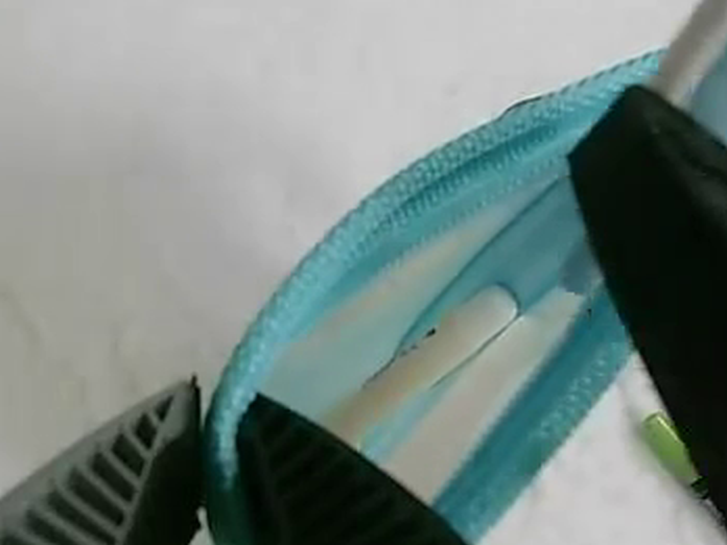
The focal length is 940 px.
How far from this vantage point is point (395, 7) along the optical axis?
0.399 meters

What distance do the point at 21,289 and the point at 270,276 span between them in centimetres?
9.2

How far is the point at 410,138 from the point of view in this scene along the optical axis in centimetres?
37.8

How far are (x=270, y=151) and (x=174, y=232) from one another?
51 mm

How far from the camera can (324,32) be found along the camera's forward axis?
39.1 centimetres

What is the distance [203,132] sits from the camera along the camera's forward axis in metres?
0.369

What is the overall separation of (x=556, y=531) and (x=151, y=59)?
0.769ft

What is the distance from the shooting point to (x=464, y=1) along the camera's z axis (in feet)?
1.325

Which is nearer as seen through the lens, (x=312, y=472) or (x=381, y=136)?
(x=312, y=472)

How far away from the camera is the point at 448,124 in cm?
38.3

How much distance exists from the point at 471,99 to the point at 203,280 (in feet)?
0.436

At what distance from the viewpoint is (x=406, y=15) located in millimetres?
398

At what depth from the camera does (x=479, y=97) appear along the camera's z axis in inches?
15.29

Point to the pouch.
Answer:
(425,199)

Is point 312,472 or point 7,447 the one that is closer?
point 312,472

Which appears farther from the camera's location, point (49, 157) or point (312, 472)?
point (49, 157)

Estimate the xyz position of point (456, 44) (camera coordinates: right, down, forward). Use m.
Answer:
(0.039, -0.095, 0.396)

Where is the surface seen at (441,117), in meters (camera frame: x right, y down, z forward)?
(0.032, -0.062, 0.383)
